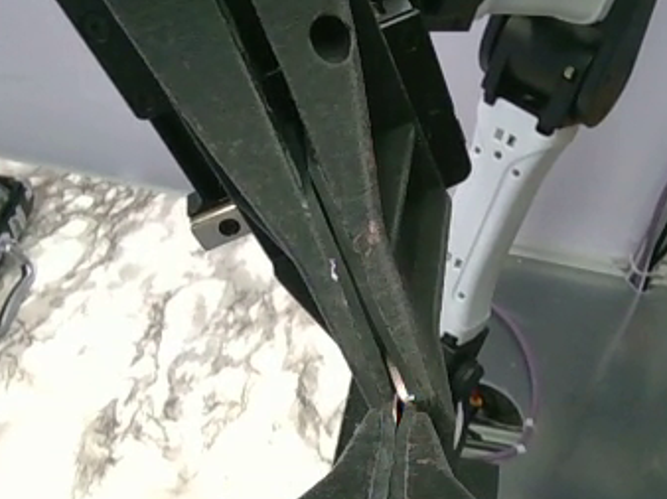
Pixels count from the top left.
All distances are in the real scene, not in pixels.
How far would I have to move to get from the spot at [443, 221] to the spot at [123, 306] in a straight line? No need to be exact.
Answer:
approx. 659 mm
What's the distance from my viewpoint to the spot at [123, 306]? No need to be exact.
Answer:
approx. 813 mm
Where along the depth axis is the spot at [443, 221], counting from the camera? No need to be exact.
Answer:
approx. 202 mm
What's the depth of the spot at [212, 346] in this frame? No need to be exact.
Answer:
approx. 785 mm
From the camera, how far is the spot at [239, 12]? No need to be exact.
Answer:
approx. 163 mm
distance camera the spot at [579, 0]
No need to be exact.
Answer:
approx. 445 mm
